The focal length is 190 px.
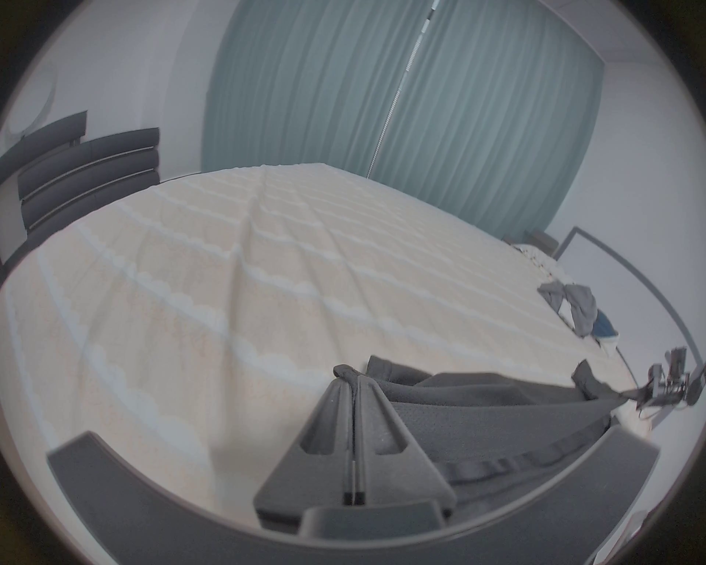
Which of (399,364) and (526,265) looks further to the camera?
(526,265)

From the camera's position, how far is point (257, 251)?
0.666 feet

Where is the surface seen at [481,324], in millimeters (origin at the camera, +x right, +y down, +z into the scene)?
(180, 58, 230)

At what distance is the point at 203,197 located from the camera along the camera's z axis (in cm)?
27.8

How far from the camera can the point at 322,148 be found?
4.300 ft

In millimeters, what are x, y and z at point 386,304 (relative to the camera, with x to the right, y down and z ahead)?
(37, 23, 202)

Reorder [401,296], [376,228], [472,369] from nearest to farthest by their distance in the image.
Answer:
[472,369] → [401,296] → [376,228]

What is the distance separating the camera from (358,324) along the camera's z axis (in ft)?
0.553

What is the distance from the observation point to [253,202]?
0.298m

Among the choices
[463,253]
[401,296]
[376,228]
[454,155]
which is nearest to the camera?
[401,296]

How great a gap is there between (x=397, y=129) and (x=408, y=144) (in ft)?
0.462

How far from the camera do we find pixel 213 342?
110 mm

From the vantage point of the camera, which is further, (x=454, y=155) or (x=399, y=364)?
(x=454, y=155)

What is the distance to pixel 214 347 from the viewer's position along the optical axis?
106 mm

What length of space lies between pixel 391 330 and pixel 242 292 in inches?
5.48

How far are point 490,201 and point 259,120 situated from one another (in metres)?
2.077

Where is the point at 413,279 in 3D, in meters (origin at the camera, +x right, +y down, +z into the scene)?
(0.087, -0.005, 0.263)

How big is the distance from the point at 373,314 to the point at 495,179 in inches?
68.25

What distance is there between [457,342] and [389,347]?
0.089 meters

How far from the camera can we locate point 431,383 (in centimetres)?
12.6

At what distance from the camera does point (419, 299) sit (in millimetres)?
230

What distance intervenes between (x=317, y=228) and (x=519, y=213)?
6.251 ft

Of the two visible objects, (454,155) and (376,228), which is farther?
(454,155)
